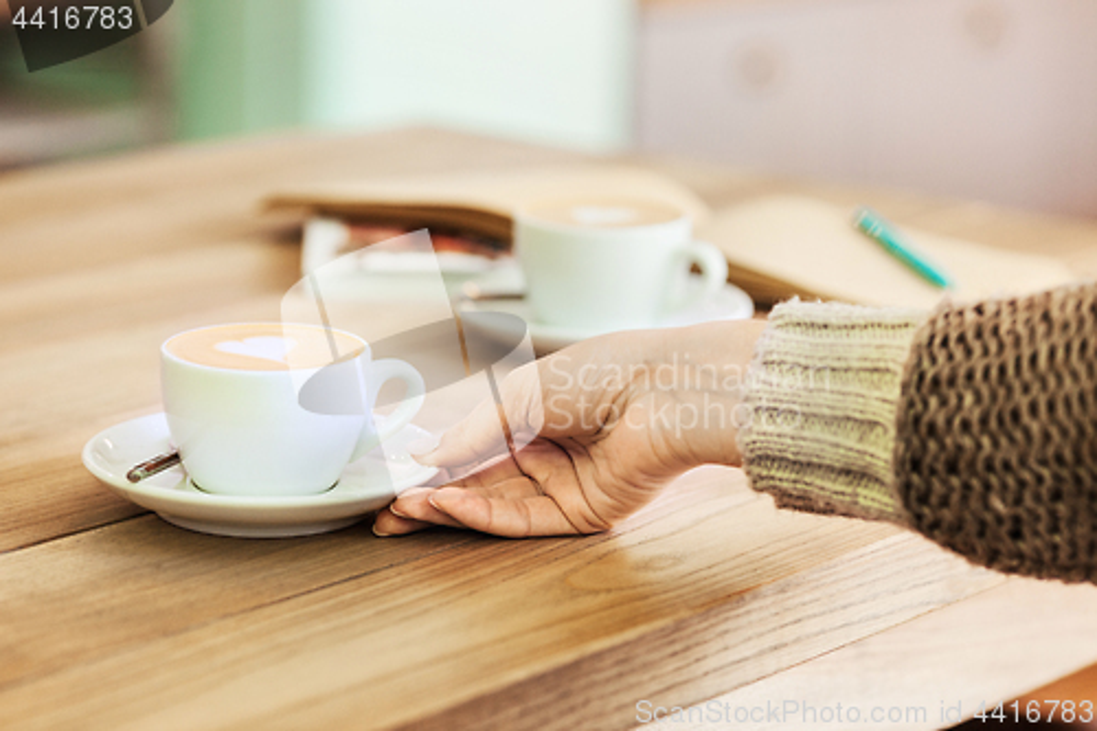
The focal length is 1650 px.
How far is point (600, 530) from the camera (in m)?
0.668
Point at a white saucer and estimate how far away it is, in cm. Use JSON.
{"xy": [251, 510], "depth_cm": 62.5}
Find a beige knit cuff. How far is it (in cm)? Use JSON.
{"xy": [828, 407], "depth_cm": 63.7}
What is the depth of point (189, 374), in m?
0.632
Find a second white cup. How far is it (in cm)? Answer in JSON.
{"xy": [611, 262], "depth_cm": 85.7}
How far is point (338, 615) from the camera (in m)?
0.599
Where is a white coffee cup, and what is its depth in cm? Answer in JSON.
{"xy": [268, 409], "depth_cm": 63.1}
